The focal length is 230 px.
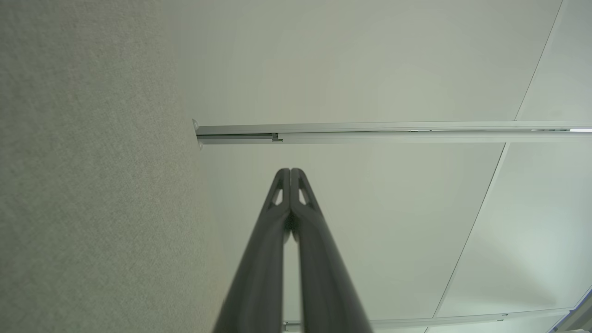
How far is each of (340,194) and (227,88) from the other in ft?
1.670

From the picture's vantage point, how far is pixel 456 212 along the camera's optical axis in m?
0.842

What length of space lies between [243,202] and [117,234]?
2.105 ft

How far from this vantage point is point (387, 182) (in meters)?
0.789

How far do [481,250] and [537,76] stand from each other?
703mm

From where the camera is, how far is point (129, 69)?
0.222 m

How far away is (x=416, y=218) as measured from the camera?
85.8 cm

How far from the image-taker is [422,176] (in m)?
0.777

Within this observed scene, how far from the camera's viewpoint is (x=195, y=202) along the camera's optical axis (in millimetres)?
358

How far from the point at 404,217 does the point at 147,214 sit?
85.2 cm

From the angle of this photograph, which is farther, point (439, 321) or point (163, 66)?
point (439, 321)

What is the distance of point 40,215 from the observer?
5.42 inches

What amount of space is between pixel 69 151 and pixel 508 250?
1387 millimetres

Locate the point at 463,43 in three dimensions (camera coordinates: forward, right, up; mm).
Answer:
(596, 452, 314)

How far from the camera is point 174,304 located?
282 millimetres

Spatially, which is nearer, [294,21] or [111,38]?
[111,38]

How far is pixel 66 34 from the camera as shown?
6.17 inches

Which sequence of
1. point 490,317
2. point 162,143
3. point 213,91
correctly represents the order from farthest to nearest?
1. point 490,317
2. point 213,91
3. point 162,143

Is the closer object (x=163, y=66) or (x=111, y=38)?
(x=111, y=38)

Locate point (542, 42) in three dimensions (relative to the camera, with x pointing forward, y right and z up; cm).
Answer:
(59.1, 68.7, 32.7)

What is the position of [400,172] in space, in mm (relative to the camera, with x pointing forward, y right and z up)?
(770, 356, -42)

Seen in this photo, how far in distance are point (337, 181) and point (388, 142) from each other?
20.7cm

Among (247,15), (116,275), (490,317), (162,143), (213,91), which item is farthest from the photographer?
(490,317)
